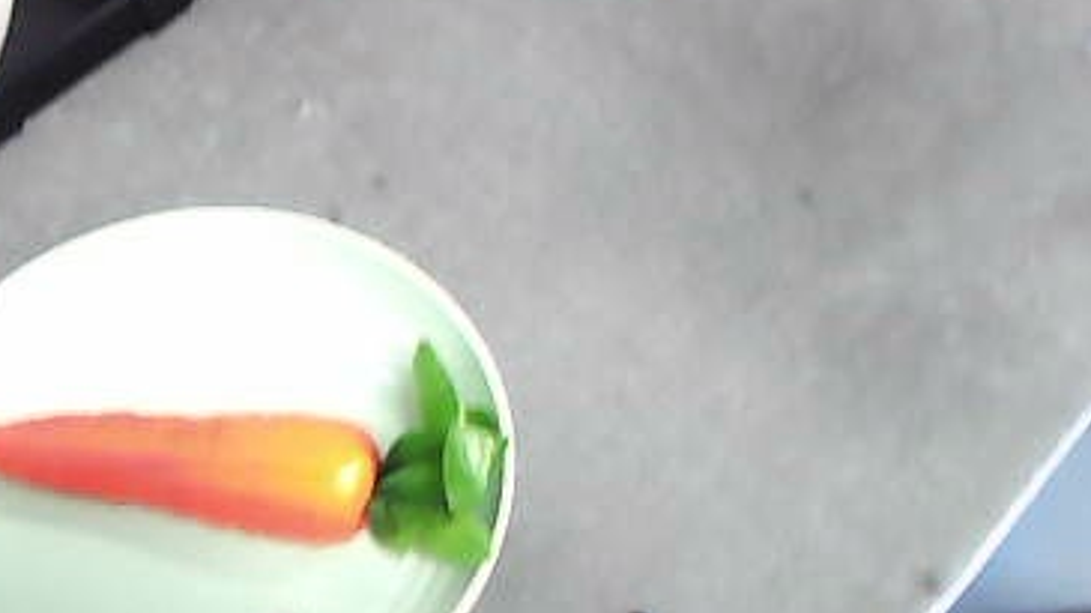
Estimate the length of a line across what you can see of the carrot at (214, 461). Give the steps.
Real size ≈ 12.0 cm
Edge pixels: (11, 425), (372, 490)
Apparent size = sqrt((372 - 11)^2 + (490 - 425)^2) = 367 px
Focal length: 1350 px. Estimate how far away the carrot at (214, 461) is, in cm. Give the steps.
Distance from the camera = focal length * real size / apparent size = 1350 * 12.0 / 367 = 44.1 cm
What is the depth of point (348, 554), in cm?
43.4
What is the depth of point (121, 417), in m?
0.443
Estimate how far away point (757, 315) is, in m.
0.492
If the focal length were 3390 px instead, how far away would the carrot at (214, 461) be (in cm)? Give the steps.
Distance from the camera = focal length * real size / apparent size = 3390 * 12.0 / 367 = 110.8 cm
